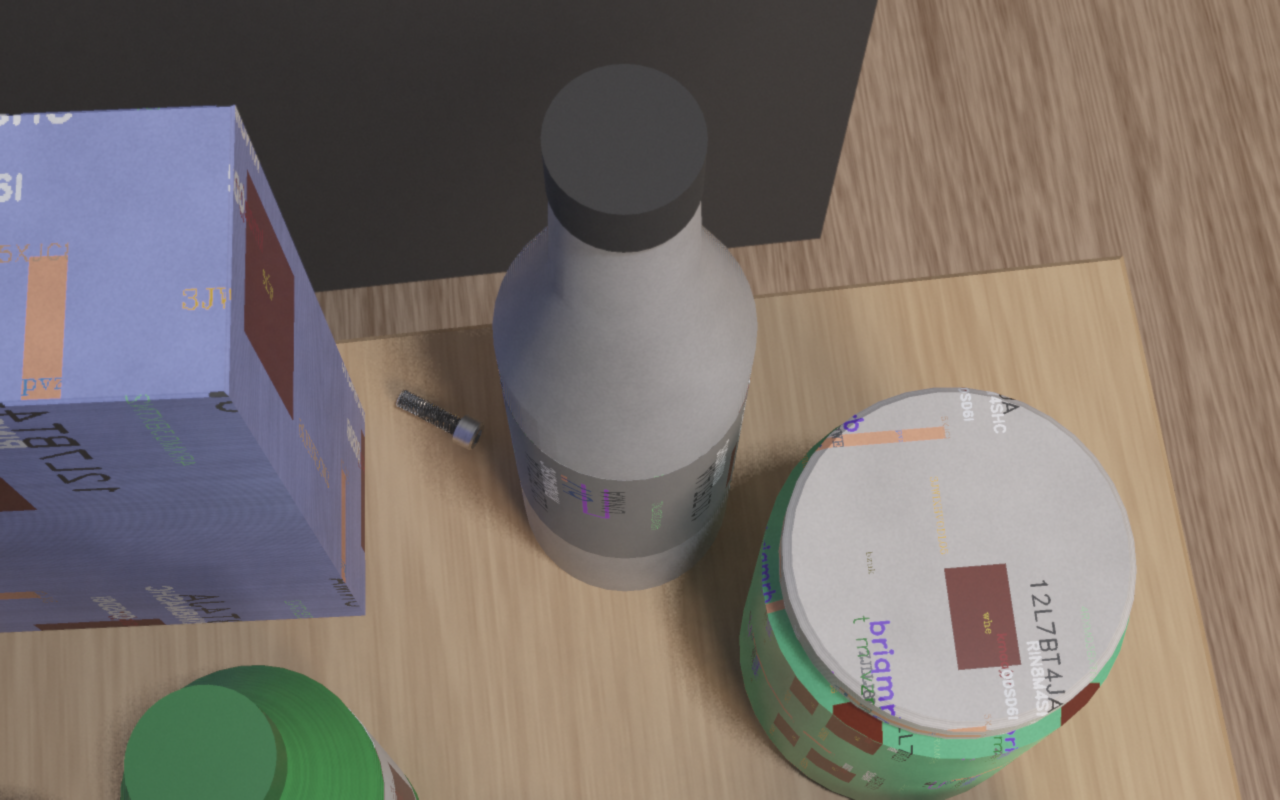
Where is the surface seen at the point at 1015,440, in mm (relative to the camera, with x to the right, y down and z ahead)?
(87, 9, 436)

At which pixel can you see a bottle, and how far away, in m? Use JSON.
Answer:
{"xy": [625, 338], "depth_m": 0.385}

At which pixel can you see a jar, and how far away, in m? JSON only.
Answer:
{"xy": [934, 594], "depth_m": 0.424}

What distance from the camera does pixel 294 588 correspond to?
507 mm

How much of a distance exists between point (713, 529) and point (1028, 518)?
0.403 feet

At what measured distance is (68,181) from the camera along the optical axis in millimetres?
370

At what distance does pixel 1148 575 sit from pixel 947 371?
84mm

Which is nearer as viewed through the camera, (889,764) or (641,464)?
(641,464)

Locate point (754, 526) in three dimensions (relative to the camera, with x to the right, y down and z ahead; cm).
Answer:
(3.4, 3.7, 55.3)

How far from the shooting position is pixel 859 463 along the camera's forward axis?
1.424ft

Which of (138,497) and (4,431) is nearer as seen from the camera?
(4,431)

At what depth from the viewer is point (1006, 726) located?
41.7cm

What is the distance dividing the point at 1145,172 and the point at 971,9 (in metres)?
0.17

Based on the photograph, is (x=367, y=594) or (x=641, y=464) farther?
(x=367, y=594)

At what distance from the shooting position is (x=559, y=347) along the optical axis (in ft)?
1.30

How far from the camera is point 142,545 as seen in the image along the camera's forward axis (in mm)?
457

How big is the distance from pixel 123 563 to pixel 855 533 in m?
0.18

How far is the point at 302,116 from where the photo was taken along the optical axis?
1028 millimetres

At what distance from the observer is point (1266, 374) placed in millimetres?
1247
